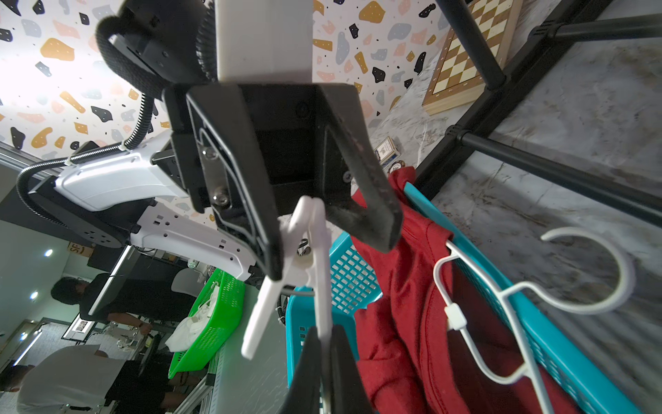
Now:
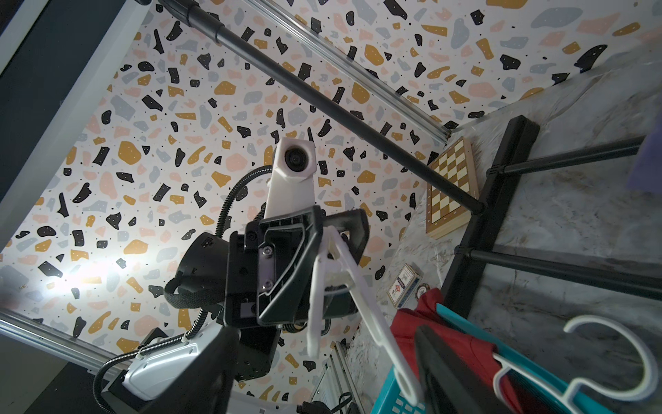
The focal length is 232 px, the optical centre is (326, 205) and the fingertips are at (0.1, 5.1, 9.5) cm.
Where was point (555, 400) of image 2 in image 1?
[491, 293]
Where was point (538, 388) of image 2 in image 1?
[479, 279]
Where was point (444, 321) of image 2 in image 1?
[408, 200]
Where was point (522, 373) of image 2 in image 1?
[468, 263]
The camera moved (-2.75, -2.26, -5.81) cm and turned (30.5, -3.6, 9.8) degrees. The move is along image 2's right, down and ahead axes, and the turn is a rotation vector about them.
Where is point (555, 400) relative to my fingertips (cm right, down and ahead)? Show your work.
In image 1: (491, 293)
Lens distortion: small, but non-square pixels can throw off triangulation
Estimated depth ~ 18.5 cm
Right of the camera ~ 18.4 cm
Down from the camera ~ 14.5 cm
Offset = (right, down, depth) - fingertips = (18.4, 14.5, 18.5) - (0.1, 5.1, 9.5) = (18.3, 9.4, 9.0) cm
Between the fingers? no
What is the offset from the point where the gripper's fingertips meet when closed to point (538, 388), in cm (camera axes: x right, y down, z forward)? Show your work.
In image 1: (479, 279)
Lens distortion: small, but non-square pixels can throw off triangulation
Estimated depth ~ 19.6 cm
Right of the camera ~ 18.0 cm
Down from the camera ~ 14.5 cm
Offset = (right, down, depth) - fingertips = (18.0, 14.5, 19.6) - (0.1, 5.1, 9.5) = (17.9, 9.4, 10.1) cm
Between the fingers? no
